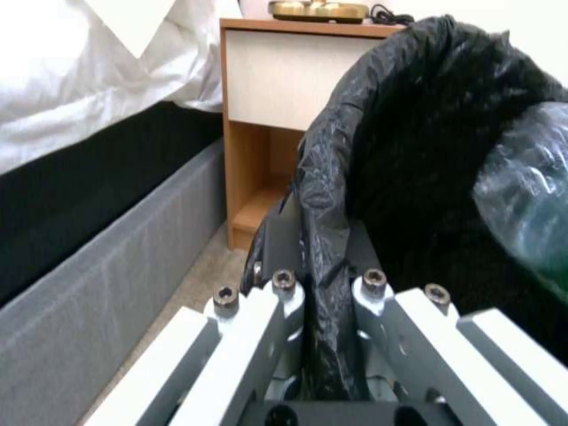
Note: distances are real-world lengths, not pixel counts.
| the point at (300, 215) to the point at (222, 197) dist | 0.78 meters |
| the point at (420, 341) distance from viewpoint | 0.07 meters |
| the point at (300, 215) distance from viewpoint | 0.11 meters |
| viewer distance to the point at (222, 197) | 0.87 meters |
| camera range gap the point at (215, 34) over the point at (115, 30) | 0.27 meters |
| the point at (248, 157) distance to camera | 0.83 meters |
